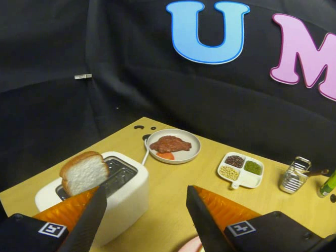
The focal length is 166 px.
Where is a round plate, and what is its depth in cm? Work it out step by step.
Position in the image: (191, 154)
Opposite edges: (145, 146), (200, 146)
Size in pixels = 200 - 145 = 55 px
Actual size ≈ 21.1 cm
Distance from the camera = focal length × actual size / size in pixels = 166 × 21.1 / 55 = 63.7 cm
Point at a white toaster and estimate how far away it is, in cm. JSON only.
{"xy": [126, 198], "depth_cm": 24.1}
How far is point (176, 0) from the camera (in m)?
0.512
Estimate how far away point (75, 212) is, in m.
0.096
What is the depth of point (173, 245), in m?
0.260
